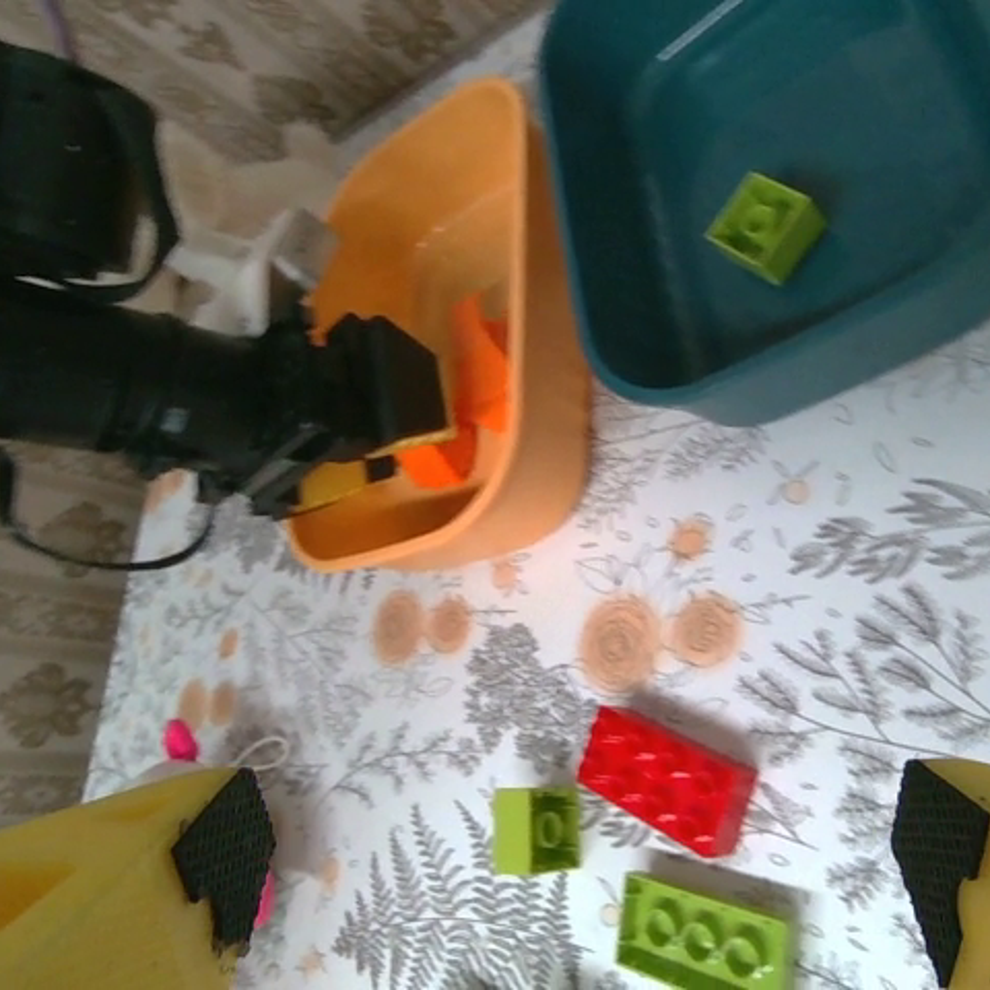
To wedge a folded napkin into the gap between the long green brick near (704,935) and the small green brick near (537,830), which side of the long green brick near (704,935) should it go against, from the camera's view: right or left?
[1] right
[2] left
[2] left
Turning the picture a quarter turn clockwise, is the small green brick near (537,830) then below or above the long green brick near (704,935)?
[1] below
[2] above
[2] above
On which side should I place a label so it sits over the red brick near (667,780), right or left?
[1] right
[2] left
[1] right
